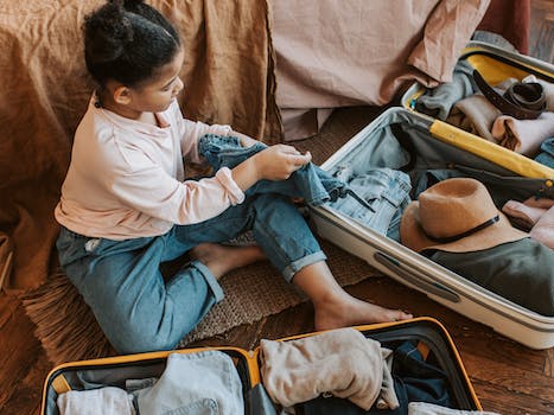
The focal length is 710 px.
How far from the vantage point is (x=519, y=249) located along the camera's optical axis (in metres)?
1.17

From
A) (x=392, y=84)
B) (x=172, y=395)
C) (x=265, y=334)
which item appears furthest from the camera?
(x=392, y=84)

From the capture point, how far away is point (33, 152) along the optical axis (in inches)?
51.5

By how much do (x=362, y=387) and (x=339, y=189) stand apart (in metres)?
0.37

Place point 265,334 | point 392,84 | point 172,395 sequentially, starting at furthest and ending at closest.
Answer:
1. point 392,84
2. point 265,334
3. point 172,395

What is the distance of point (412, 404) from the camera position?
105cm

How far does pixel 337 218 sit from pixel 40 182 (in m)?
0.56

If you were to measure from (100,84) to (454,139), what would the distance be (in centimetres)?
72

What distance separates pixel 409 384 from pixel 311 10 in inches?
28.9

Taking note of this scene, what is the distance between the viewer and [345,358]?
107 centimetres

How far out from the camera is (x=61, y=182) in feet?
4.46

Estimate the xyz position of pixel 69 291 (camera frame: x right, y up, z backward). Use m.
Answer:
(-0.38, -0.15, -1.31)

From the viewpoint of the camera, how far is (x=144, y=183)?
1071 mm

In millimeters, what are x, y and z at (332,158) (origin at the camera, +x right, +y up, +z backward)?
(107, 95, -1370)

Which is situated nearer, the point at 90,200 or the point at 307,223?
the point at 90,200

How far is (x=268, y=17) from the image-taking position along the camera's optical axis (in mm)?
1327

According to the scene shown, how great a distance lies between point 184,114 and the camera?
1.42 metres

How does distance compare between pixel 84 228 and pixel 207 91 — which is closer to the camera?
pixel 84 228

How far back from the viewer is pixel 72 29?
1212 millimetres

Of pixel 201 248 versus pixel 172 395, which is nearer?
pixel 172 395

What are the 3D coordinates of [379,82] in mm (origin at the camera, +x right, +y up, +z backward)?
(221, 271, -1540)

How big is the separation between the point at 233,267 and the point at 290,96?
39 centimetres

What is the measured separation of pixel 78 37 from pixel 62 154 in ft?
0.71
